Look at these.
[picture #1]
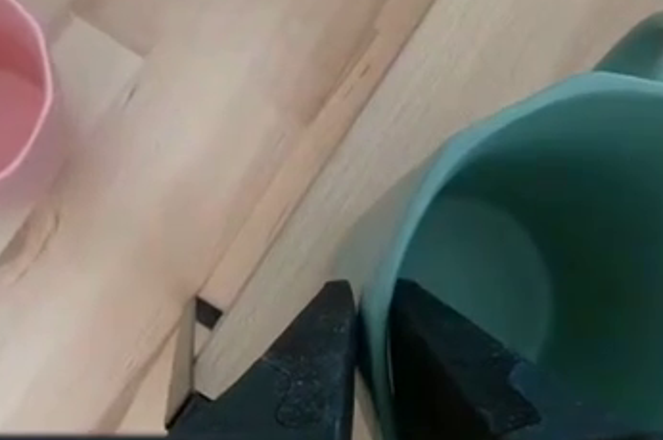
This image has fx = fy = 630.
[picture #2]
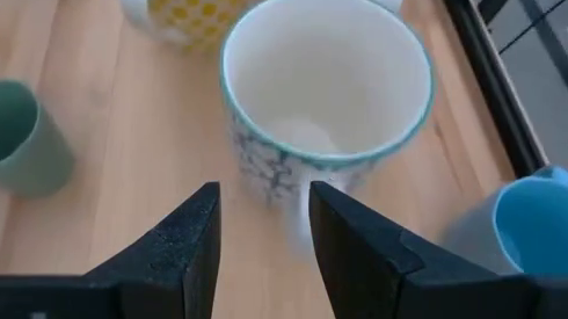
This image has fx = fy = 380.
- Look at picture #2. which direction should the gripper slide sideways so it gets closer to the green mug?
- Left
